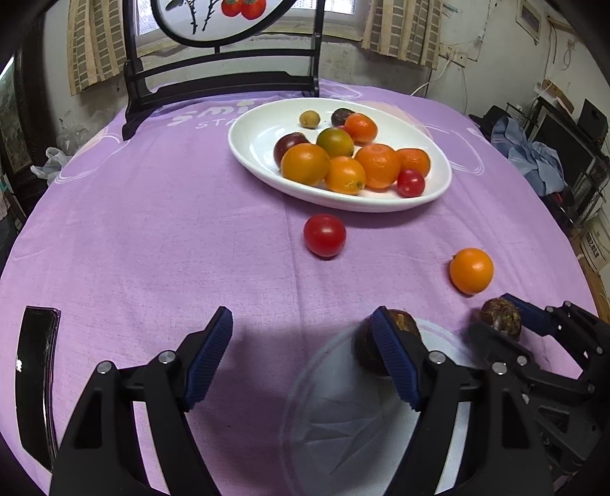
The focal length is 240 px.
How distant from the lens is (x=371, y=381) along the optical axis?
121 mm

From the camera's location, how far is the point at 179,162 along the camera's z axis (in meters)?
0.233

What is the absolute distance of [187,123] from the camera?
0.293m

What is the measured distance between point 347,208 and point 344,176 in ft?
0.090

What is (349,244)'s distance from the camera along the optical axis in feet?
0.593

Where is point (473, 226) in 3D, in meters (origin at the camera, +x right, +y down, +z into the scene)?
(0.192, -0.028, 0.210)

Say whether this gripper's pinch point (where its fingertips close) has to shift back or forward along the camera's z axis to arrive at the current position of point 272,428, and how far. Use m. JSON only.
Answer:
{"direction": "back", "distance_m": 0.029}

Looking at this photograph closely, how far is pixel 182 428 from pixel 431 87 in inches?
52.18

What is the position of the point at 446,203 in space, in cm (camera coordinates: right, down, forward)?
(16.4, -5.4, 22.6)

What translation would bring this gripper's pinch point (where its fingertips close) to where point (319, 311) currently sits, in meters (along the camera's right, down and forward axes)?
(0.012, 0.004, 0.016)

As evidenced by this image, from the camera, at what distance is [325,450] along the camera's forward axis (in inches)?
3.72

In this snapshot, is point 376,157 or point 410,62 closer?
point 376,157

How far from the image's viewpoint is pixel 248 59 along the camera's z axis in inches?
28.16

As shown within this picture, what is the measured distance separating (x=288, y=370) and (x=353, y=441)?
0.059 metres

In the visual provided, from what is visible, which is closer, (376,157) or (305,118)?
(376,157)

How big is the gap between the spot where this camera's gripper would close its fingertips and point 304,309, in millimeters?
16

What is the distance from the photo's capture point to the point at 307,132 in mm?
281

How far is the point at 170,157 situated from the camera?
239 millimetres

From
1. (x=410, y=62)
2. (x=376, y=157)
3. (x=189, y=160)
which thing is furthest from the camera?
(x=410, y=62)

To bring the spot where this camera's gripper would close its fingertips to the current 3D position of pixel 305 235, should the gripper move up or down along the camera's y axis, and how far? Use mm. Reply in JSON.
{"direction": "up", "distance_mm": 45}

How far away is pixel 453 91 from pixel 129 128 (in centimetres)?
135.0

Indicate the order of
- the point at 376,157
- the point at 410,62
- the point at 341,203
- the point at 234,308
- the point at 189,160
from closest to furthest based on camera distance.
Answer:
the point at 234,308, the point at 341,203, the point at 376,157, the point at 189,160, the point at 410,62

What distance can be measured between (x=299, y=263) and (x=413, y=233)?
10.9cm

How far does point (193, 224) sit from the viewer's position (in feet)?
0.594

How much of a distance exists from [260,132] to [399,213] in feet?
0.621

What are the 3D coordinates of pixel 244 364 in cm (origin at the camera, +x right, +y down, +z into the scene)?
(-3.3, 6.6, 12.3)

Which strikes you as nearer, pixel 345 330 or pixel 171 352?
pixel 171 352
